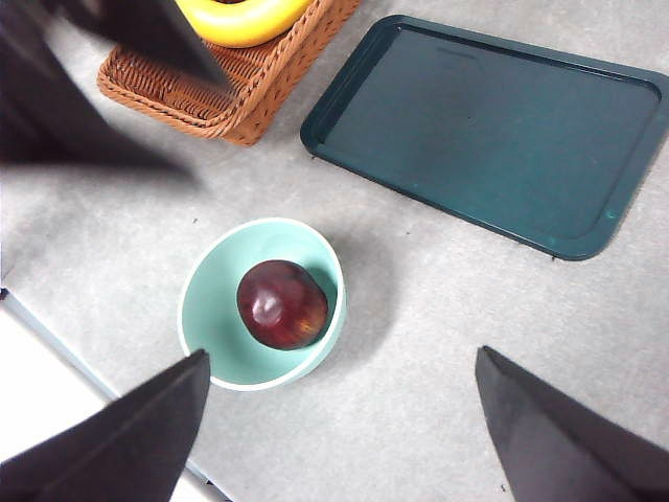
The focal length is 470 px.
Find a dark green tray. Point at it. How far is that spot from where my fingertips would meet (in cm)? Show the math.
Where the fingertips would meet: at (346, 362), depth ≈ 12.3 cm
Dark green tray: at (491, 131), depth ≈ 37.4 cm
Forward = object depth - fingertip depth = 37.4 - 12.3 = 25.1 cm
Right of the fingertips ≈ 11.7 cm
Down from the fingertips ≈ -12.3 cm
Straight-line distance = sqrt(forward^2 + right^2 + down^2) = sqrt(25.1^2 + 11.7^2 + (-12.3)^2) = 30.3 cm
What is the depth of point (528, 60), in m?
0.392
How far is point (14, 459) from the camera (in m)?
0.074
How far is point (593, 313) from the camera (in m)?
0.302
